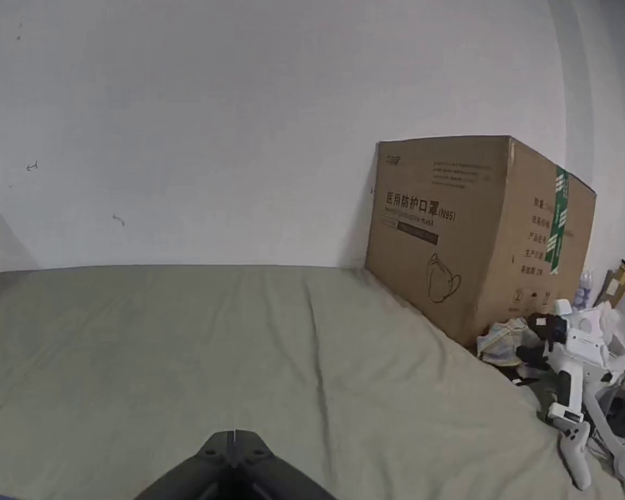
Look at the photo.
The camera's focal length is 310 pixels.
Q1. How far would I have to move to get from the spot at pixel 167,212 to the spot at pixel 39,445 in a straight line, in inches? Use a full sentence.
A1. The vector from the spot at pixel 167,212 to the spot at pixel 39,445 has a length of 33.0 inches.

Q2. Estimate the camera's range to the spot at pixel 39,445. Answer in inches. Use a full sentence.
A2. The range from the camera to the spot at pixel 39,445 is 8.3 inches.

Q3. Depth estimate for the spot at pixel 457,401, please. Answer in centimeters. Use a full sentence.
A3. Along the camera's viewing axis, the spot at pixel 457,401 is 46.5 centimeters out.

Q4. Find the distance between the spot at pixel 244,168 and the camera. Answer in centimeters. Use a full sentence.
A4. The camera is separated from the spot at pixel 244,168 by 99.9 centimeters.

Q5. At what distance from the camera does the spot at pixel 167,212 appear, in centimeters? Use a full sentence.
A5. Along the camera's viewing axis, the spot at pixel 167,212 is 94.6 centimeters out.

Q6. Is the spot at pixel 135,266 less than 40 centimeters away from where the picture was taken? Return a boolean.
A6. False

